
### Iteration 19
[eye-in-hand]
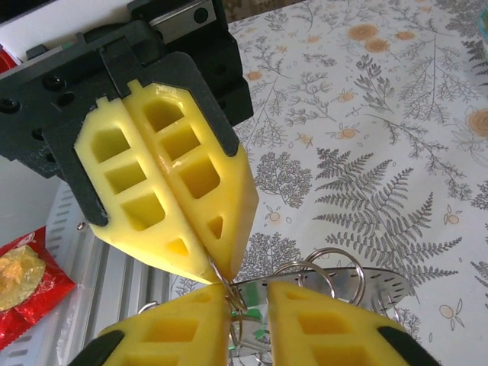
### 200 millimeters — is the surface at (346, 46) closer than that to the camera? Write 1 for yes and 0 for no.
0

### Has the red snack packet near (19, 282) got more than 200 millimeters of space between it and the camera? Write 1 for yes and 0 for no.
1

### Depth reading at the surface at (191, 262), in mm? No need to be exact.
85 millimeters


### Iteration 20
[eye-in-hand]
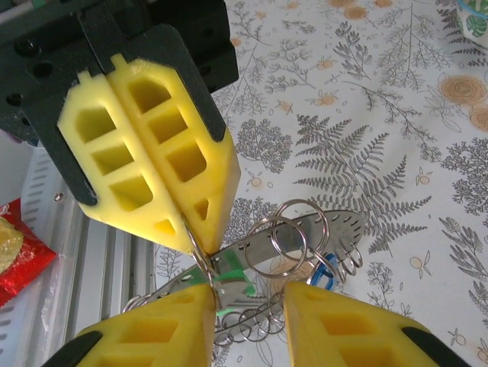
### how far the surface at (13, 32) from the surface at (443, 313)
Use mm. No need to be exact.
266 millimeters

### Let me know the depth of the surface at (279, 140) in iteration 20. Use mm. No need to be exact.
300 millimeters

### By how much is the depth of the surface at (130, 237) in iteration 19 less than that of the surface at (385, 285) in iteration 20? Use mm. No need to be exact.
128 millimeters

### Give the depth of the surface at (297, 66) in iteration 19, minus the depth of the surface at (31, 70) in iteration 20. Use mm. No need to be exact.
306 millimeters

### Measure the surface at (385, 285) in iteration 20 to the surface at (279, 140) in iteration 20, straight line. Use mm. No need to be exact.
159 millimeters

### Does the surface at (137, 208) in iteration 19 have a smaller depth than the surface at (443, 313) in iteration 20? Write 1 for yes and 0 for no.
1

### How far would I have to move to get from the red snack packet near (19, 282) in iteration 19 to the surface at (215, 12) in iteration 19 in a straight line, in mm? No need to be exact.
282 millimeters

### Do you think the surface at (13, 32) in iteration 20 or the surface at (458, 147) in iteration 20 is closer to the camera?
the surface at (13, 32) in iteration 20

